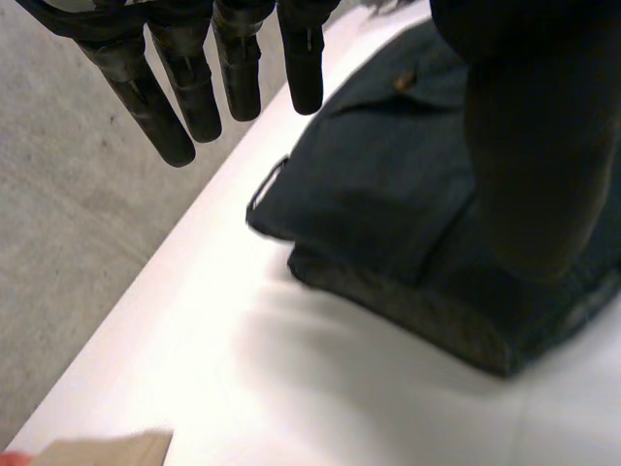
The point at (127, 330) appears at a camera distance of 45.0 cm.
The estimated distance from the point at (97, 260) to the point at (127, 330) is 14.4 cm.
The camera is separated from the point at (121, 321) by 48.6 cm.
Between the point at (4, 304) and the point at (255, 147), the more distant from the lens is the point at (255, 147).
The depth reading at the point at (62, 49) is 50.9 cm.
